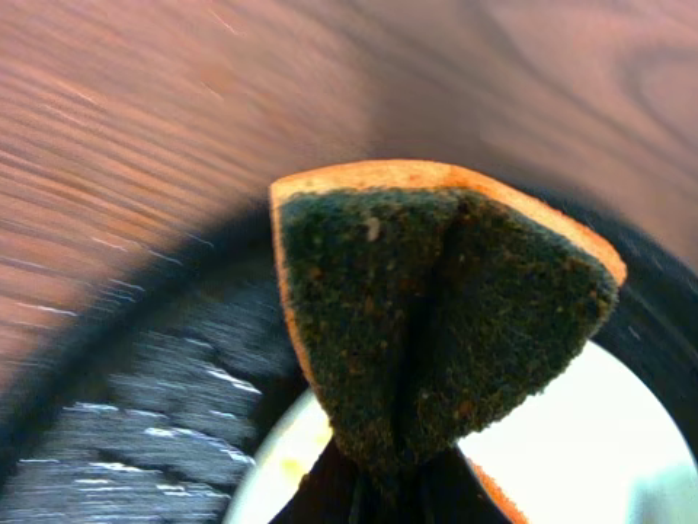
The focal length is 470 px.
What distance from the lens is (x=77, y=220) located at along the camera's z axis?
18.0 centimetres

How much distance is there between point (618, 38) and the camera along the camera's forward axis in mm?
234

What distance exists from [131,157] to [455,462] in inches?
6.62

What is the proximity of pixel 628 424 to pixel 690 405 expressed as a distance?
0.037 metres

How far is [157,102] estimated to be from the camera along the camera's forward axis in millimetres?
191

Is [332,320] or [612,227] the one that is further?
[612,227]

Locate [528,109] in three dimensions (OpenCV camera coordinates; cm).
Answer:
(8.6, -7.2, 21.8)

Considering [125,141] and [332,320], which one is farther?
[125,141]

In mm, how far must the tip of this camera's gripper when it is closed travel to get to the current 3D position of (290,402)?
90

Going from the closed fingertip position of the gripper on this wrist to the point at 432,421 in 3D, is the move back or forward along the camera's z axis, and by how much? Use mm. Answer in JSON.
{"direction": "back", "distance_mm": 23}

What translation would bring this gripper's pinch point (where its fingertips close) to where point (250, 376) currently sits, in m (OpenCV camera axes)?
(-0.043, 0.008, 0.082)

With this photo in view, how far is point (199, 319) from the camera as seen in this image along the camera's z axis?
0.176m

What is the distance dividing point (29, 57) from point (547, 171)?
21.6cm

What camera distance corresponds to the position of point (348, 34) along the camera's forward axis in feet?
0.685

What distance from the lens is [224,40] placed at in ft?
0.653

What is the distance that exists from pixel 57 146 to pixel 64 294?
5.5 centimetres

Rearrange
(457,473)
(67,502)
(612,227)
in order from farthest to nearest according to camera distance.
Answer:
1. (612,227)
2. (67,502)
3. (457,473)

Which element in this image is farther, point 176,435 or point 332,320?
point 176,435

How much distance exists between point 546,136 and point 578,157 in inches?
0.76

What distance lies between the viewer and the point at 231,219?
0.188 m

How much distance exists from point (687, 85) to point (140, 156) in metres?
0.271

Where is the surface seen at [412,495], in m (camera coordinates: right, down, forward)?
(0.010, 0.036, 0.072)

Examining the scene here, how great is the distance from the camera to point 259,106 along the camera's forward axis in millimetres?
197

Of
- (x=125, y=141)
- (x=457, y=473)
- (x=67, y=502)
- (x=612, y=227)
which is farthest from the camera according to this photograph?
(x=612, y=227)

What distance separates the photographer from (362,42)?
0.687ft

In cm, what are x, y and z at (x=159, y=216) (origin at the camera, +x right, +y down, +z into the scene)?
(-7.1, -1.7, 18.5)

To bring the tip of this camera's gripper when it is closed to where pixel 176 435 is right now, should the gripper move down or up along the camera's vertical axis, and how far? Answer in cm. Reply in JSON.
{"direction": "down", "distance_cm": 2.7}
